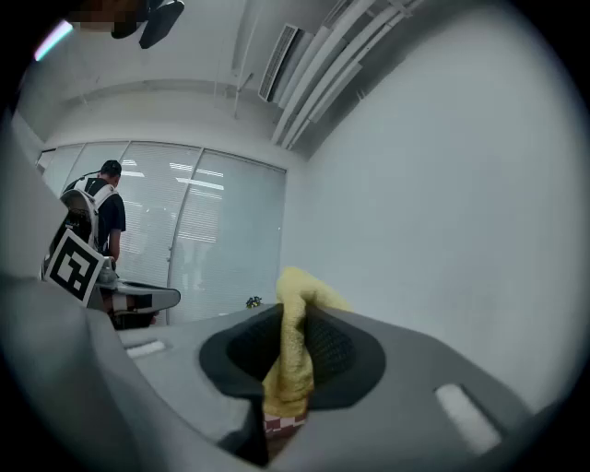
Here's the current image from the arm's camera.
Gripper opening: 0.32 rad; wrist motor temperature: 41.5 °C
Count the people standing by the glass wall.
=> There is one person standing by the glass wall.
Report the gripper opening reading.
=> 0.32 rad
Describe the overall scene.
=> A fisheye view shows a room with plain pale walls, a glass partition with blinds, and exposed pipes or ducts along the ceiling. A soft yellow item sits at the dark opening of a grey device in the foreground. A person in dark clothing with straps over the shoulders stands on the left, facing away.
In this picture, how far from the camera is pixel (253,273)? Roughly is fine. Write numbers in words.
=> four feet
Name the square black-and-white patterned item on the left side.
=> A fiducial marker
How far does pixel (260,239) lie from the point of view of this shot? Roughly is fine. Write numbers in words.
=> five feet
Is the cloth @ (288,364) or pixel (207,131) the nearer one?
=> the cloth @ (288,364)
